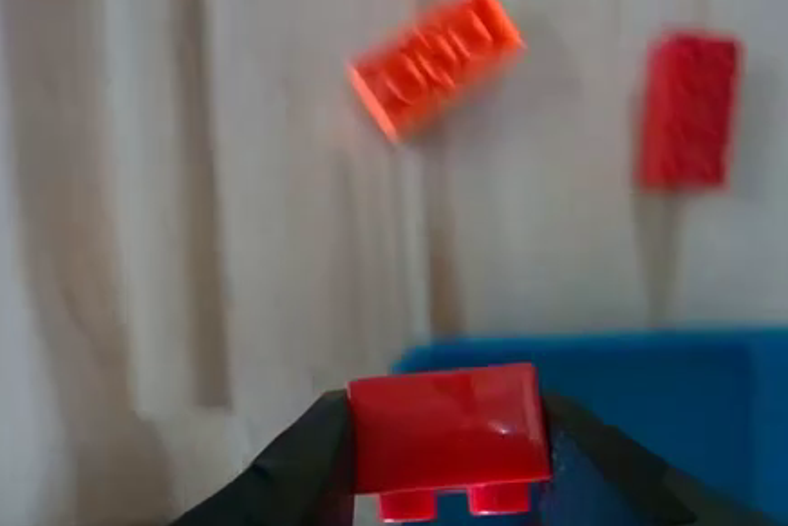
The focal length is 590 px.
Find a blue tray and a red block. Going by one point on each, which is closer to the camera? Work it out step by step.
Blue tray: at (767, 425), depth ≈ 27.0 cm
Red block: at (450, 434), depth ≈ 9.3 cm
Compare the depths: 9.3 < 27.0
Answer: red block
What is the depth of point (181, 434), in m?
0.261
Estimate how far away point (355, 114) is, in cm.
25.4
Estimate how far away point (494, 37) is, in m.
0.233
